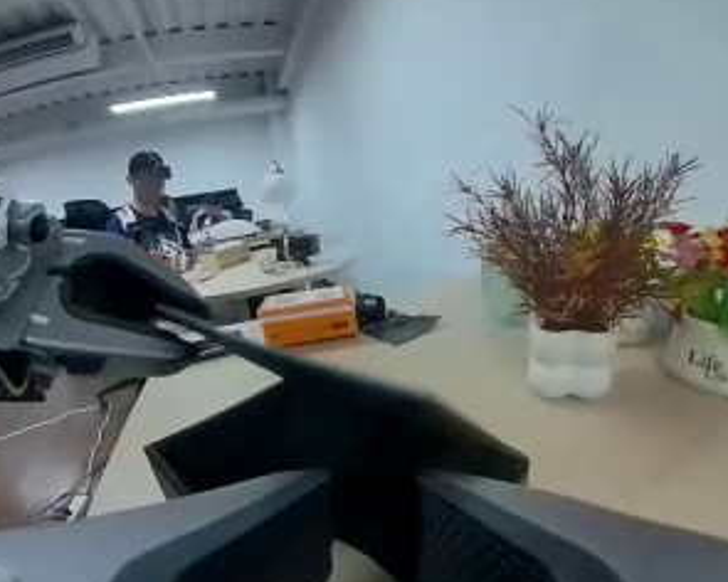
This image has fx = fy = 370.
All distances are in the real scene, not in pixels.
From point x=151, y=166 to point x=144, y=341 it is 185.2 centimeters.
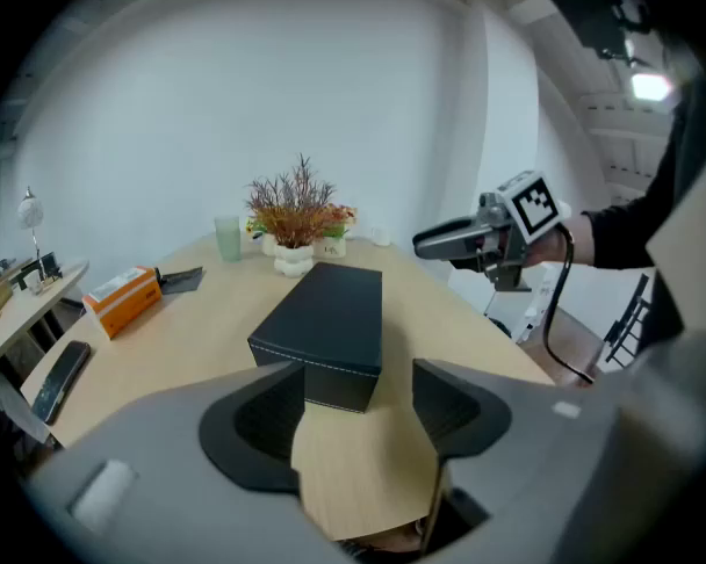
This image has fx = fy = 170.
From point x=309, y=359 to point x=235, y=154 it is 105.1 centimeters.
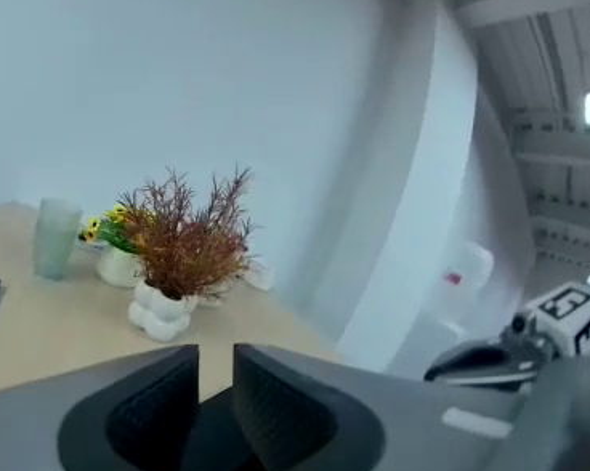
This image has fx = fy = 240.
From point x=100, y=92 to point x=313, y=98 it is 86.4 centimeters.
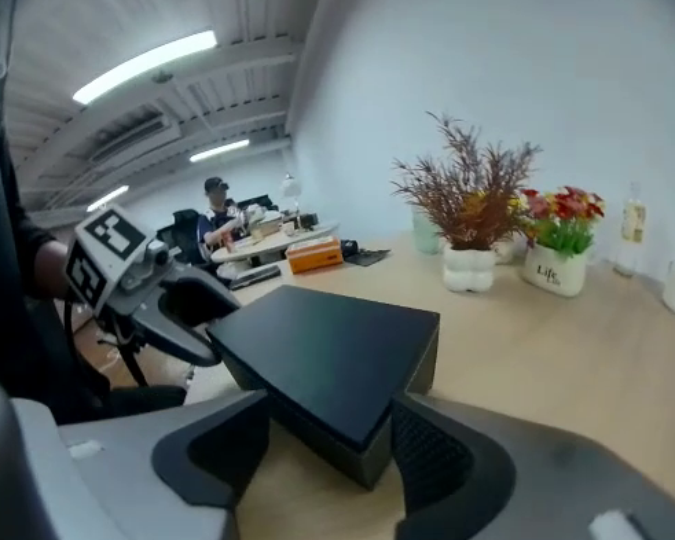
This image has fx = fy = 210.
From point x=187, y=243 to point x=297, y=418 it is 227.5 centimeters.
